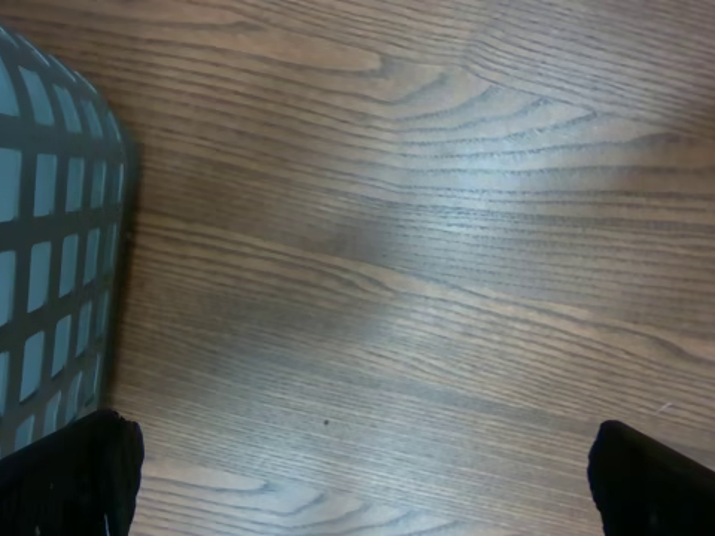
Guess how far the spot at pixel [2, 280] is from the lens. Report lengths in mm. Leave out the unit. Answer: 160
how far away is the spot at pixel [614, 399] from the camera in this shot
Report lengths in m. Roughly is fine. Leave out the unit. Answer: 0.32
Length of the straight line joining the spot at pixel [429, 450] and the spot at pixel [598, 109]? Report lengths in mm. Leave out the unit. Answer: 242
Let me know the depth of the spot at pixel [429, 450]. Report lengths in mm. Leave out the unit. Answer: 326
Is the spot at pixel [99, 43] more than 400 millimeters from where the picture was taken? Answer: No
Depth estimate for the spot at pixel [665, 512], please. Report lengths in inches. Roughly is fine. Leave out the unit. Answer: 3
